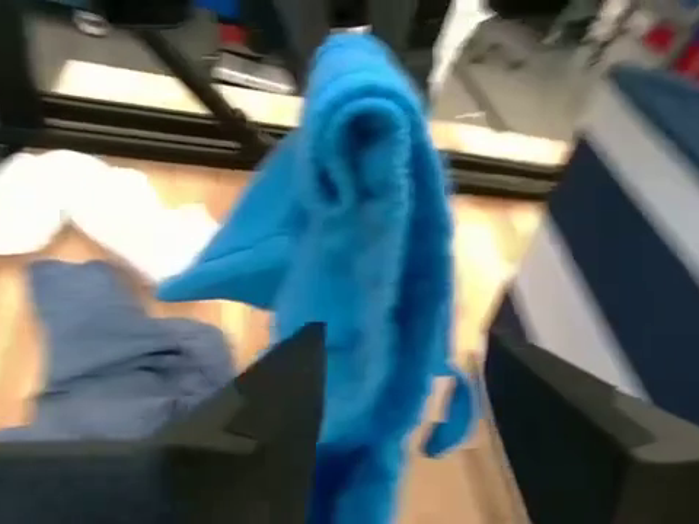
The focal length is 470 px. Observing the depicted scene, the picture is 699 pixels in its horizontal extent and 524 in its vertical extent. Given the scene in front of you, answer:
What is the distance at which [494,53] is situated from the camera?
320.8 cm

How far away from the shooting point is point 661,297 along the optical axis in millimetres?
220

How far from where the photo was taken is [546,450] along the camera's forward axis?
7.7 centimetres

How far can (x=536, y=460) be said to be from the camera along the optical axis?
0.080 m

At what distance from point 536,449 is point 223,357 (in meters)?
0.307

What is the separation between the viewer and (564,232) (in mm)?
300

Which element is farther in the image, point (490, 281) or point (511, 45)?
point (511, 45)

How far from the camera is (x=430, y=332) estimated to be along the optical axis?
0.388ft

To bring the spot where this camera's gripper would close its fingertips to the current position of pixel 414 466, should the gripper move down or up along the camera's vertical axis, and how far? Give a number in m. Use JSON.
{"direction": "down", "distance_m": 0.130}

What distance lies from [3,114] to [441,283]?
491mm

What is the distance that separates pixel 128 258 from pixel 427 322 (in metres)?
0.324

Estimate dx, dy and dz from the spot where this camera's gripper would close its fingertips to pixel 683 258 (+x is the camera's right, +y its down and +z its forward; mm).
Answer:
(139, -21, 100)

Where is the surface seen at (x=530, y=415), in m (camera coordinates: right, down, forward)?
(0.032, 0.027, 0.082)

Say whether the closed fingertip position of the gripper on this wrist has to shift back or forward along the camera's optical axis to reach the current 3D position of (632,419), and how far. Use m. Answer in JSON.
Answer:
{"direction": "back", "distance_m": 0.045}

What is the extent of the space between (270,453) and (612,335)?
246 millimetres

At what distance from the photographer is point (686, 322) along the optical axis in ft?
0.677

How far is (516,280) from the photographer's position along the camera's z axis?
14.14 inches

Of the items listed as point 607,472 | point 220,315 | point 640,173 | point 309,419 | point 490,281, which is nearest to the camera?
point 607,472

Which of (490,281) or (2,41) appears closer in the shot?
(2,41)

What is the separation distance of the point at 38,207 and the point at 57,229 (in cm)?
2.2

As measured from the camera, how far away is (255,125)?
520 mm

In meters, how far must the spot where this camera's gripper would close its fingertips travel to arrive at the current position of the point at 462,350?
0.339

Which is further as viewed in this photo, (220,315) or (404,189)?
(220,315)

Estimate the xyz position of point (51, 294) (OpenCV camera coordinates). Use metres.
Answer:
(-0.202, 0.022, 0.323)

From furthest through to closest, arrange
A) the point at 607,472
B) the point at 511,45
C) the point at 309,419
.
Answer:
the point at 511,45, the point at 309,419, the point at 607,472

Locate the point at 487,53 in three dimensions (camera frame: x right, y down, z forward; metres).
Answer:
(0.937, -1.420, 3.172)

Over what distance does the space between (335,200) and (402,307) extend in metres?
0.032
